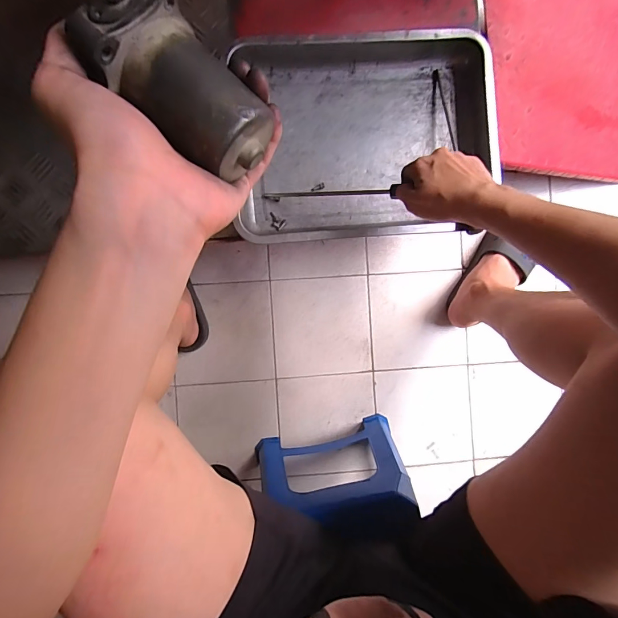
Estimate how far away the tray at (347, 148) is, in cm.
54.7
